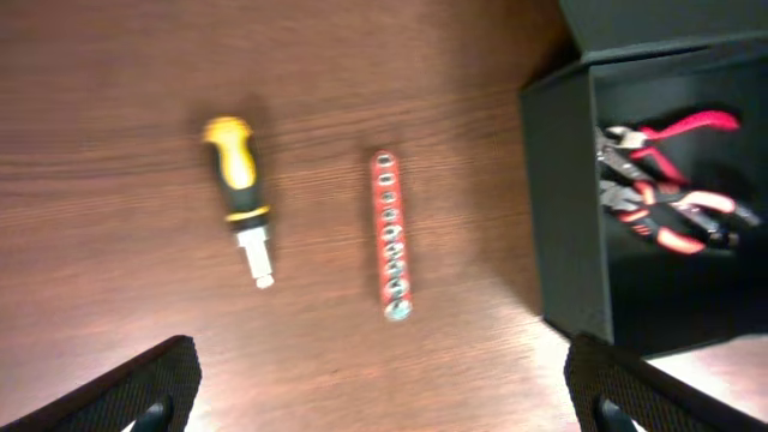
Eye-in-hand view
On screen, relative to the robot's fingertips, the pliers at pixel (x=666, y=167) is higher.
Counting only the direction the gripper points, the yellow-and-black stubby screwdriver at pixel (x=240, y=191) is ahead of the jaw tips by 16.1 cm.
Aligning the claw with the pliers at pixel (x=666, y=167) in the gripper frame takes 21.4 cm right and 2.3 cm down.
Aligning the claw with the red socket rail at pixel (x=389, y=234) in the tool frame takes 0.3 cm right and 6.4 cm down.
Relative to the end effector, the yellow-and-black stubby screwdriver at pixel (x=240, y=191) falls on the left.
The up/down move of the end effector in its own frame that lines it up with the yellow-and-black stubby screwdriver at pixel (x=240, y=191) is 2.3 cm down.
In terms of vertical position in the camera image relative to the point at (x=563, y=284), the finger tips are further down.
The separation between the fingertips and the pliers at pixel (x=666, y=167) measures 30.1 cm.
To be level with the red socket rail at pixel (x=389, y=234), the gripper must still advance 17.8 cm.
